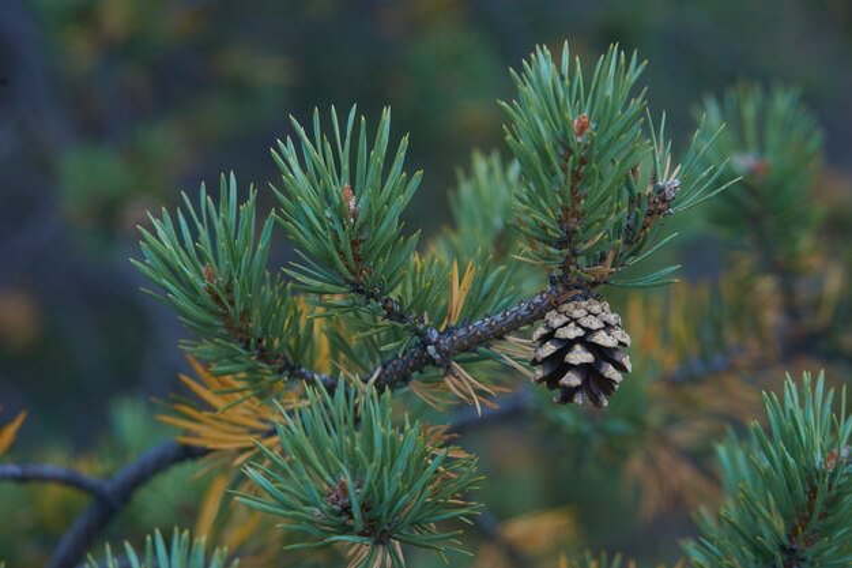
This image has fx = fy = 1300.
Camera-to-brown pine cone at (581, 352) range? Depth: 0.474 m.
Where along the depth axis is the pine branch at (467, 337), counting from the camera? Its depth is about 0.503 m.
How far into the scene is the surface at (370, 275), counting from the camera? Its depth is about 0.496 m.
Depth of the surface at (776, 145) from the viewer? Close to 0.748 m.
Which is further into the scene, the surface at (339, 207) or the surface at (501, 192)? The surface at (501, 192), it's more distant.
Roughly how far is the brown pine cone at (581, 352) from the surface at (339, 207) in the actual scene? That's roughly 0.104 m.
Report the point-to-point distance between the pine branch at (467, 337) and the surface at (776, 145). Roughly 0.323 m in a straight line.
